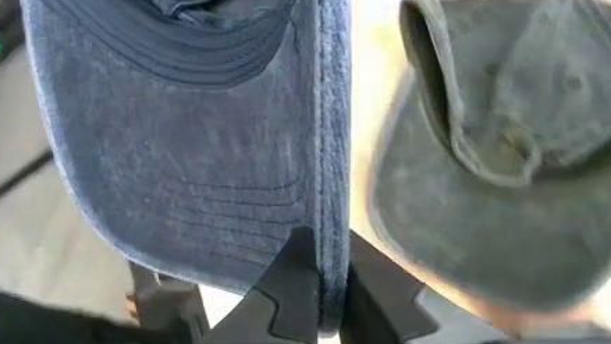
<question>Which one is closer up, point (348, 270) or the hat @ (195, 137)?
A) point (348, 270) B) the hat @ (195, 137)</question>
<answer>A</answer>
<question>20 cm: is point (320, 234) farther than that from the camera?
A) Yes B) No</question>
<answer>B</answer>
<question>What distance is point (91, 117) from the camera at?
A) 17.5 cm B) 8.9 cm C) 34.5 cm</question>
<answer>A</answer>
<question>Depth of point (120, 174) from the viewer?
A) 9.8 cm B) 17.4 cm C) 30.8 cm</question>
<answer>B</answer>
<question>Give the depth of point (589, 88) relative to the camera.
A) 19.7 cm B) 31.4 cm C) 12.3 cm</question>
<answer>B</answer>
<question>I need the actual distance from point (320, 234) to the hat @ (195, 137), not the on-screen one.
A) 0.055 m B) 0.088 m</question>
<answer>B</answer>
